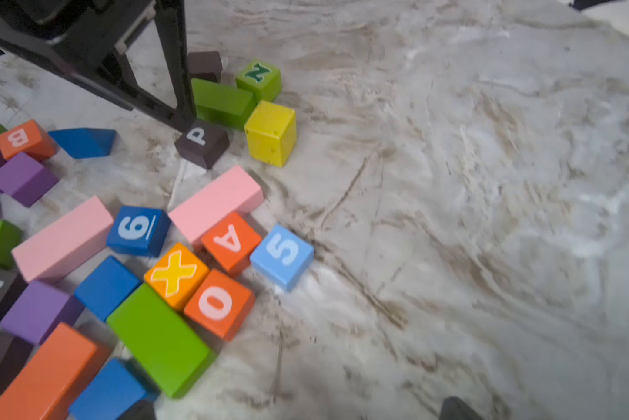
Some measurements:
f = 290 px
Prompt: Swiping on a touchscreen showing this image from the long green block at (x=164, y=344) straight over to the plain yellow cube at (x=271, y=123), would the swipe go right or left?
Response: Right.

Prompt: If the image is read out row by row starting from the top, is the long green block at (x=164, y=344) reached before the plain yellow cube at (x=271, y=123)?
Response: No.

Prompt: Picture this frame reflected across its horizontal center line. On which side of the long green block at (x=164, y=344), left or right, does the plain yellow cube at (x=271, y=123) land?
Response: Right.

